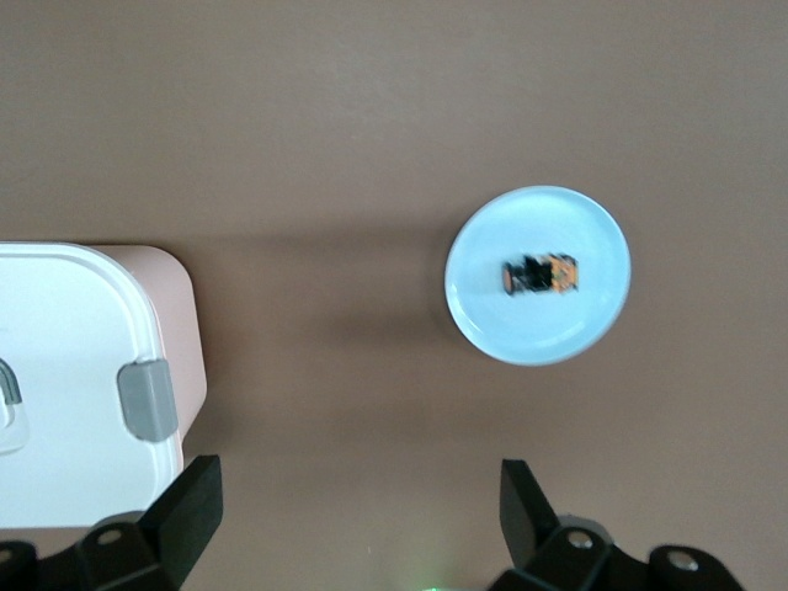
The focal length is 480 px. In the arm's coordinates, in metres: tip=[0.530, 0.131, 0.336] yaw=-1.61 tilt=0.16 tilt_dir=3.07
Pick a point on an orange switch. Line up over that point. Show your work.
Orange switch: at (541, 272)
Where the gripper would land: (384, 266)
Offset right in the picture ≈ 0.152 m
Offset up in the picture ≈ -0.003 m
Picture right, in the arm's axes = (cos(yaw), sin(yaw)) = (cos(-1.61), sin(-1.61)) = (-0.039, -0.999)
Picture up, in the arm's axes = (-sin(yaw), cos(yaw)) = (0.999, -0.039)
Move = offset right · picture right + offset up · picture up = 0.152 · (-0.039, -0.999) + (-0.003) · (0.999, -0.039) = (-0.009, -0.152) m
Goal = tip + move = (0.530, 0.131) + (-0.009, -0.152) = (0.521, -0.021) m
Distance to move = √((-0.009)² + (-0.152)²) = 0.152 m
Already lined up (within 0.02 m)? 0.152 ≥ 0.02, so no
